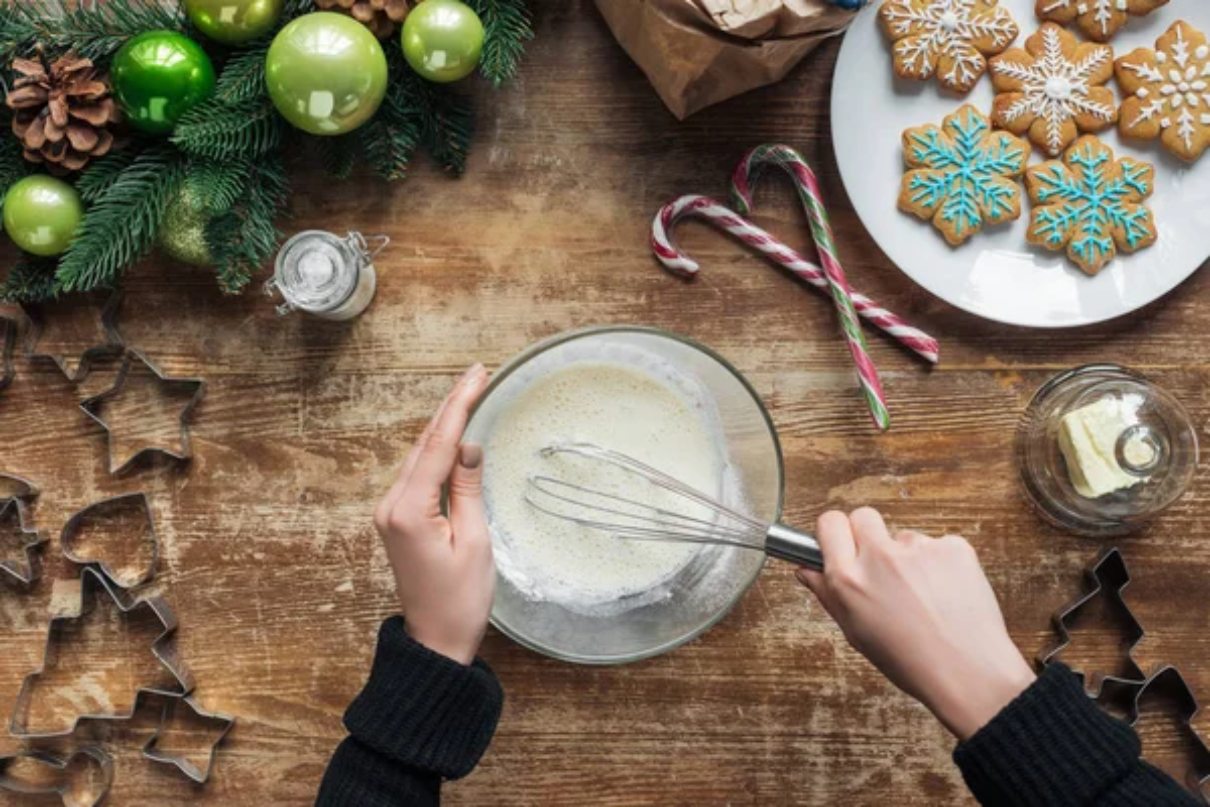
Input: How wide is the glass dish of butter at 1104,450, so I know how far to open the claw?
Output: 11.1 cm
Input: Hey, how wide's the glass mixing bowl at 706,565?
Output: 19.7 cm
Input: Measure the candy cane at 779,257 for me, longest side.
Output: 19.0 cm
